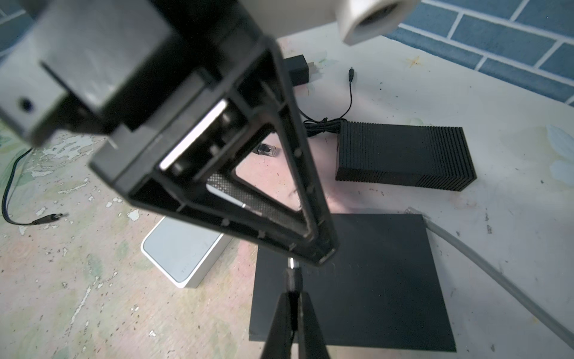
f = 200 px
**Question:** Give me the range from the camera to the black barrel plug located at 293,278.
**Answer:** 0.097 m

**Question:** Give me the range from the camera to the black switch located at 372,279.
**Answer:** 0.178 m

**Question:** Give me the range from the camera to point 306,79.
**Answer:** 0.327 m

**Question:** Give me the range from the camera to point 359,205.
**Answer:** 0.235 m

